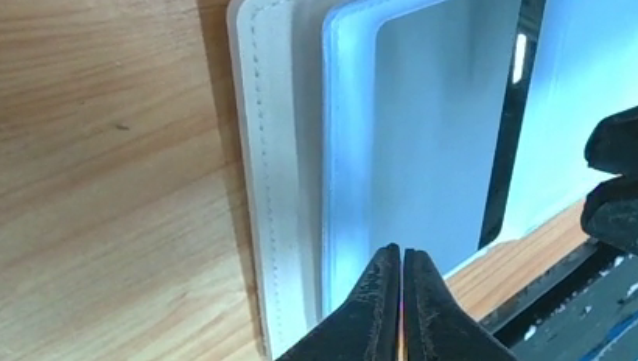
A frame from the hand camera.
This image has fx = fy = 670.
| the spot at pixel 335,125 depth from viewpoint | 142 millimeters |
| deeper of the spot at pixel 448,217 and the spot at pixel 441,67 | The spot at pixel 448,217 |
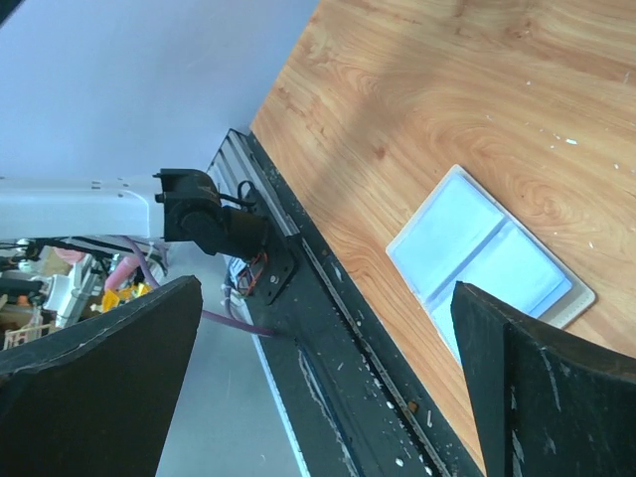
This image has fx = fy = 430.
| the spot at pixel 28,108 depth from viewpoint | 669 millimeters |
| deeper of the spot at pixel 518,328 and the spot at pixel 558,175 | The spot at pixel 558,175 |
